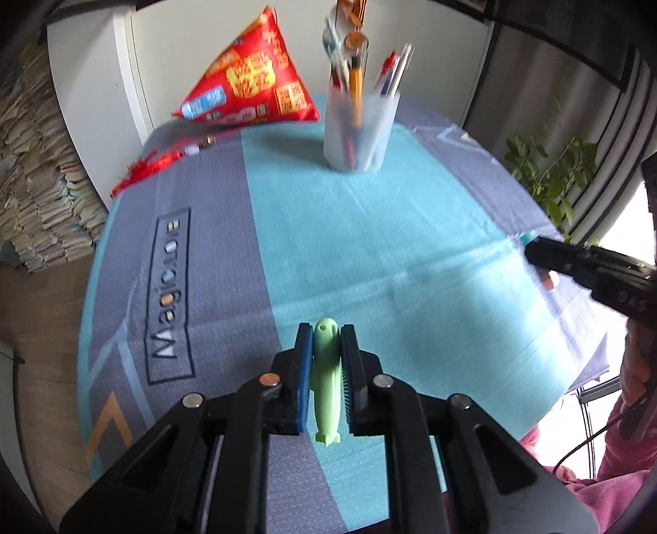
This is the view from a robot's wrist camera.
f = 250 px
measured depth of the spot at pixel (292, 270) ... 190 millimeters
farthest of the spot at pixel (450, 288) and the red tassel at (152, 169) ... The red tassel at (152, 169)
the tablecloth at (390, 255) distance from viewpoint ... 205 millimeters
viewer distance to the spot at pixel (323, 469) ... 114 millimeters
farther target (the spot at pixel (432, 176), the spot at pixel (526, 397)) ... The spot at pixel (432, 176)
